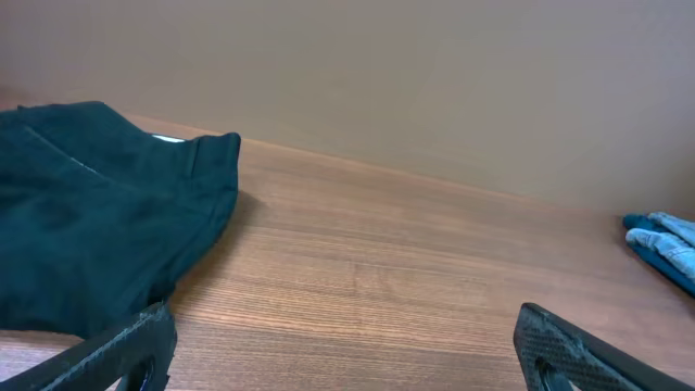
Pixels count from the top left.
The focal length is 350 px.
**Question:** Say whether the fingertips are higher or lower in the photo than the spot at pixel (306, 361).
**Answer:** The fingertips are higher in the photo.

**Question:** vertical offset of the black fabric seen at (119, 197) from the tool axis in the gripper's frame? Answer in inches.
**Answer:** It's 2.8 inches down in the gripper's frame.

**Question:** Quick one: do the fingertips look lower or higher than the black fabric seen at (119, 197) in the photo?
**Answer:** In the photo, the fingertips appear lower than the black fabric seen at (119, 197).

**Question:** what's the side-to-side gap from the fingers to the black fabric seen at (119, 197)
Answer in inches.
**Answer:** Just about 8.3 inches left.

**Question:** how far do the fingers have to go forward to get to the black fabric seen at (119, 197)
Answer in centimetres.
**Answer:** That'd be 21.9 centimetres.

